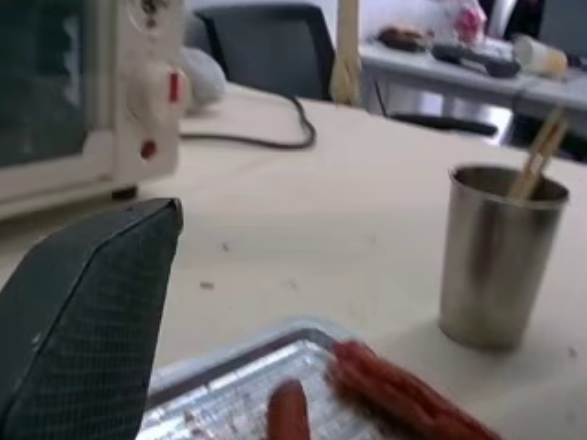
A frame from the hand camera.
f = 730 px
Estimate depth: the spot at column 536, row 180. Depth: 375 mm.
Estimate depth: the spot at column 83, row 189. Depth: 460 mm.
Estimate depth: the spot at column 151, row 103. Depth: 463 mm.
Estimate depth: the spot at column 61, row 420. Depth: 68 mm.
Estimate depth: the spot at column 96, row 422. Depth: 76 mm.
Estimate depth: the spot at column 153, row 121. Depth: 475 mm.
